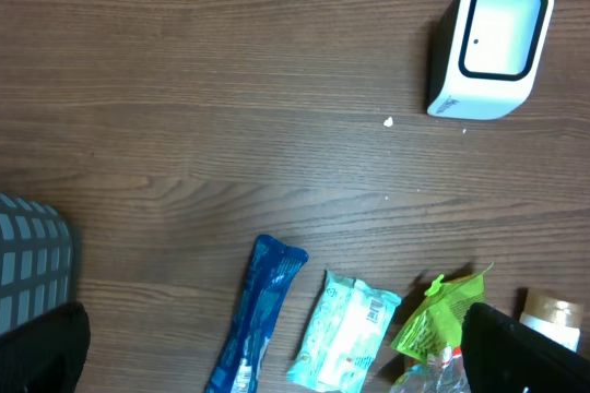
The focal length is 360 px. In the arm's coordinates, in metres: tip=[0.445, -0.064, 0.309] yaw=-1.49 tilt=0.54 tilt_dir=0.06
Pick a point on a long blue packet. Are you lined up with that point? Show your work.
Long blue packet: pixel (280, 260)
Spot straight below the gripper: (265, 251)
Error right in the picture ≈ 0.015 m
Error up in the picture ≈ -0.008 m
Picture right, in the arm's axes = (cos(yaw), sin(yaw)) = (cos(-1.49), sin(-1.49)) = (0.081, -0.997)
Picture up, in the arm's axes = (-sin(yaw), cos(yaw)) = (0.997, 0.081)
Move = error right × picture right + error up × picture up = 0.015 × (0.081, -0.997) + (-0.008) × (0.997, 0.081) = (-0.007, -0.016) m
Goal = tip + move = (0.445, -0.064) + (-0.007, -0.016) = (0.438, -0.080) m
Length of the move = √((-0.007)² + (-0.016)²) = 0.017 m
Lined up (within 0.02 m)? 0.017 < 0.02, so yes
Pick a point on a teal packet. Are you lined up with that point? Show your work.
Teal packet: pixel (354, 309)
Spot straight below the gripper: (265, 251)
Error right in the picture ≈ 0.093 m
Error up in the picture ≈ -0.060 m
Picture right, in the arm's axes = (cos(yaw), sin(yaw)) = (cos(-1.49), sin(-1.49)) = (0.081, -0.997)
Picture up, in the arm's axes = (-sin(yaw), cos(yaw)) = (0.997, 0.081)
Move = error right × picture right + error up × picture up = 0.093 × (0.081, -0.997) + (-0.060) × (0.997, 0.081) = (-0.052, -0.098) m
Goal = tip + move = (0.445, -0.064) + (-0.052, -0.098) = (0.393, -0.162) m
Length of the move = √((-0.052)² + (-0.098)²) = 0.111 m
Lined up (within 0.02 m)? 0.111 ≥ 0.02, so no
